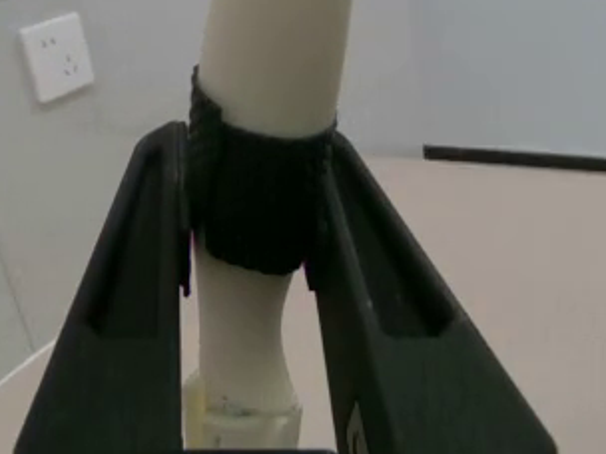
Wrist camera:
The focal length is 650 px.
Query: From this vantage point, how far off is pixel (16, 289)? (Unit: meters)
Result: Looks like 0.716 m.
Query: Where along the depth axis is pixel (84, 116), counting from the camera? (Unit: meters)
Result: 0.781 m from the camera.
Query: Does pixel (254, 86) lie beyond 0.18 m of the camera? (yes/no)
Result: No
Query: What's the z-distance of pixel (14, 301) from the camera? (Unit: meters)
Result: Roughly 0.715 m from the viewpoint.
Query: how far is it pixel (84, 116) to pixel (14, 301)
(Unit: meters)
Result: That's roughly 0.242 m.
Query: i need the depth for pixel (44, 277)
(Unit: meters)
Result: Estimated at 0.751 m.
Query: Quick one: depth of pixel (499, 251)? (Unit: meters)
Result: About 0.896 m.
